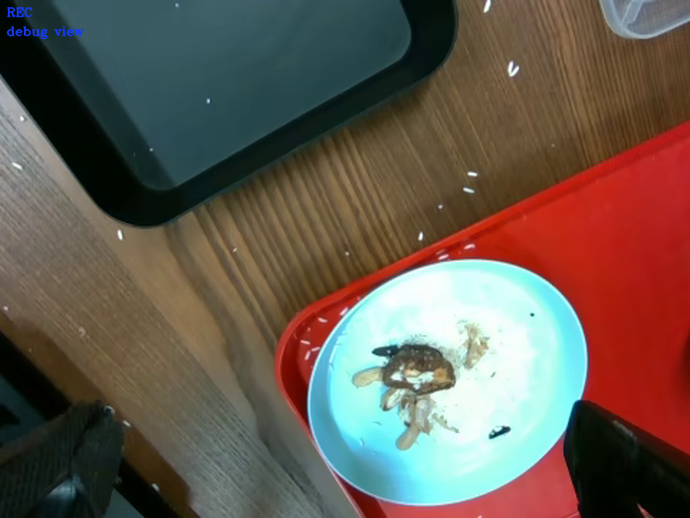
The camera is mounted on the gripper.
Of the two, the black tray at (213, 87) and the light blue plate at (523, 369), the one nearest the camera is the black tray.
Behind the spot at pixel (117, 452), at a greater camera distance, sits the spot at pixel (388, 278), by 7.5 in.
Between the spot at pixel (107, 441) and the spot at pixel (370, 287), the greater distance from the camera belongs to the spot at pixel (370, 287).
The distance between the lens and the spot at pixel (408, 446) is 12.9 in.
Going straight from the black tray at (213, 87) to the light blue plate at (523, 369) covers 10.3 in.
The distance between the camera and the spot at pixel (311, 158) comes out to 10.3 in.
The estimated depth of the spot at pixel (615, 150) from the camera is 11.2 in.
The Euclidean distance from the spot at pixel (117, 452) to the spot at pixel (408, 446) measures 10.4 in.
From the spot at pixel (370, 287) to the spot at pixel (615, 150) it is 6.8 in.
